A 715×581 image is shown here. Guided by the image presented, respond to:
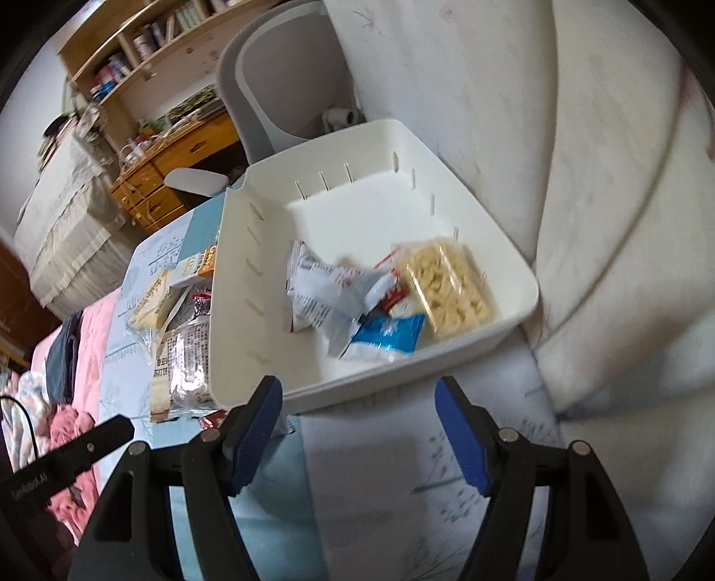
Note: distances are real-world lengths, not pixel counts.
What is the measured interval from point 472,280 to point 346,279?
0.361 ft

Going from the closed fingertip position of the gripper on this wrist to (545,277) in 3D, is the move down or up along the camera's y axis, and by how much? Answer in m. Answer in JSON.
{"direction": "up", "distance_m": 0.057}

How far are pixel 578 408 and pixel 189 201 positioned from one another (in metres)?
1.58

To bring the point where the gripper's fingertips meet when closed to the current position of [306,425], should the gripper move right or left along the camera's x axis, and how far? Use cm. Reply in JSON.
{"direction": "left", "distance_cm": 5.0}

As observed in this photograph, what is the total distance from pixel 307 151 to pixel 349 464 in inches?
14.83

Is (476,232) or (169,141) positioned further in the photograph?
(169,141)

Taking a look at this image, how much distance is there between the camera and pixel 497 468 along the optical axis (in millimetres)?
63

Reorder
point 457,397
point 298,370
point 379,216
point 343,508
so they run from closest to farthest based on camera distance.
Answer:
point 457,397
point 343,508
point 298,370
point 379,216

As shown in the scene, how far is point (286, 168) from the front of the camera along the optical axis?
342mm

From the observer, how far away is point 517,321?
157 millimetres

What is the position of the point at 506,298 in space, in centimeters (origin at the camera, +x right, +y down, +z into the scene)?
(12.2, -0.8, 20.2)

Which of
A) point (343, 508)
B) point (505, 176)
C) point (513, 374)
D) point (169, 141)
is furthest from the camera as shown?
point (169, 141)

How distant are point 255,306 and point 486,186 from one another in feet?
0.85

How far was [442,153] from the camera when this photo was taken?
0.28m

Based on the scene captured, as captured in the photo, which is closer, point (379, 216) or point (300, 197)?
point (379, 216)

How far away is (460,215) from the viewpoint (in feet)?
0.79

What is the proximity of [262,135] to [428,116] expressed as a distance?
0.32 meters

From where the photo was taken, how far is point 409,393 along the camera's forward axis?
232 millimetres

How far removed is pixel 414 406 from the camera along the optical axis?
8.84 inches

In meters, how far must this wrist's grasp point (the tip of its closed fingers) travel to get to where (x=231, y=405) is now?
0.11

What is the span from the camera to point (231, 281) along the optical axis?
0.26m

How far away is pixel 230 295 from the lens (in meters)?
0.25

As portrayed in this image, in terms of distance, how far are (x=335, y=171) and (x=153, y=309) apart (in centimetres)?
34.1

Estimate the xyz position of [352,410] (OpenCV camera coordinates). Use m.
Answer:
(-0.005, 0.092, 0.235)

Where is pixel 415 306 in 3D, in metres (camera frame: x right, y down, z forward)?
(0.050, -0.001, 0.238)

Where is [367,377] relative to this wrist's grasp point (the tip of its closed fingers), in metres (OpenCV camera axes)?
(0.004, 0.007, 0.038)

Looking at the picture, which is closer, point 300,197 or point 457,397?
point 457,397
